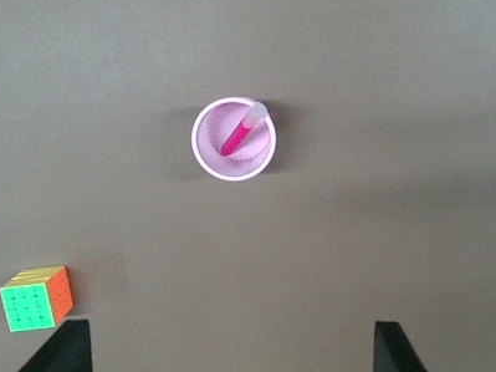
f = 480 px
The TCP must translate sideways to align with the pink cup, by 55 mm to the left.
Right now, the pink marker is 370 mm from the gripper tips.
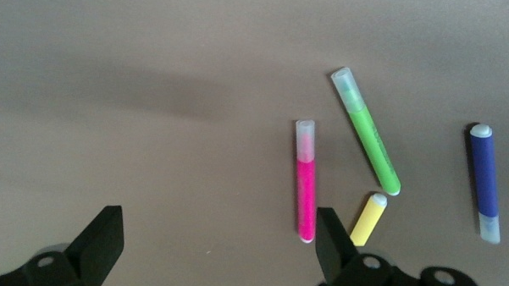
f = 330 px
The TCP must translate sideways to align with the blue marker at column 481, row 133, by 209 mm to the right.
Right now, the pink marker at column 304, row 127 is 135 mm from the gripper tips.
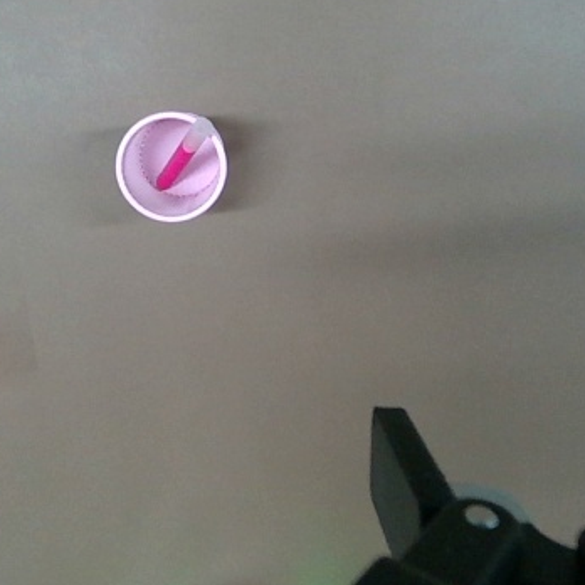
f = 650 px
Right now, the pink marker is 420 mm from the gripper tips.
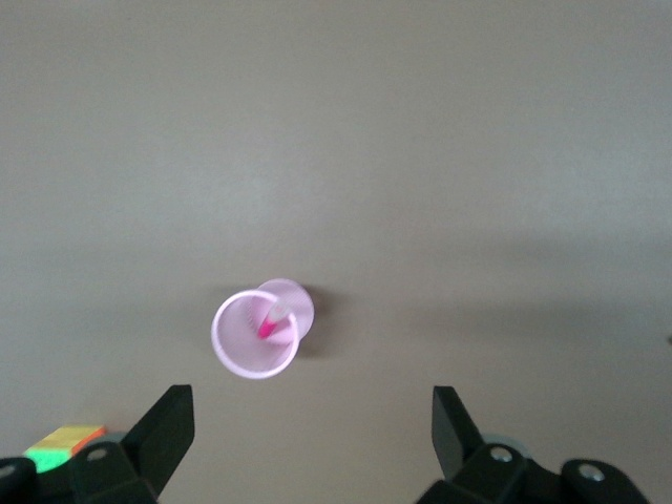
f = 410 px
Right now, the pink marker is 331 mm from the gripper tips.
